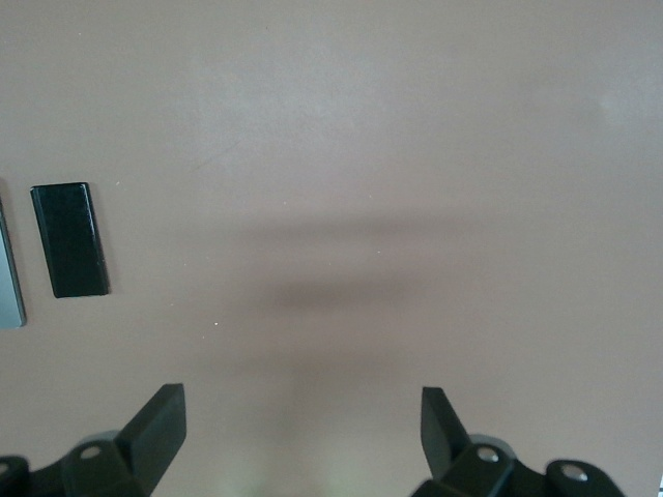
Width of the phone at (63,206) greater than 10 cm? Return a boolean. False
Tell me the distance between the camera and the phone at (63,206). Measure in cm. 53.5 cm
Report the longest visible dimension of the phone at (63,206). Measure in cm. 15.5 cm
